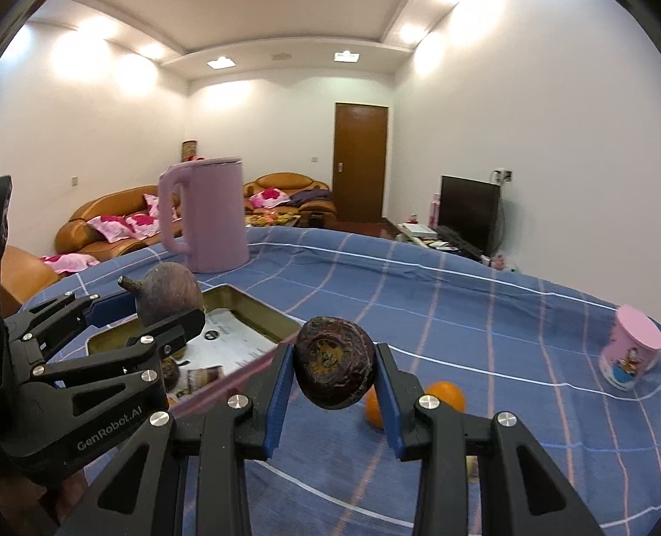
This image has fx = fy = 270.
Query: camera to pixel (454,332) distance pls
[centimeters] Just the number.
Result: 31.6
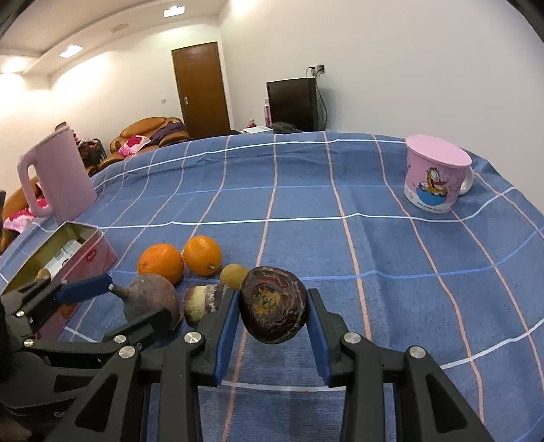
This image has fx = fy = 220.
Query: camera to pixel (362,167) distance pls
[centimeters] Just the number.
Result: 33.4
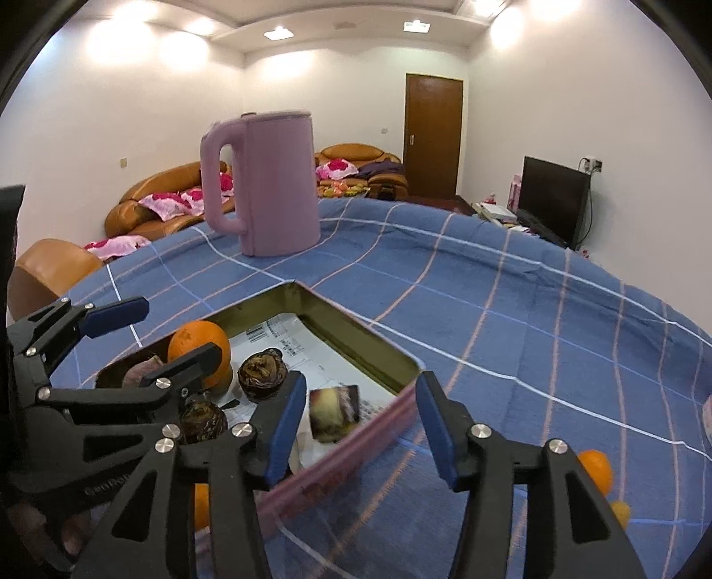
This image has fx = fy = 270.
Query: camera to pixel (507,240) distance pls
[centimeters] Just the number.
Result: 31.1
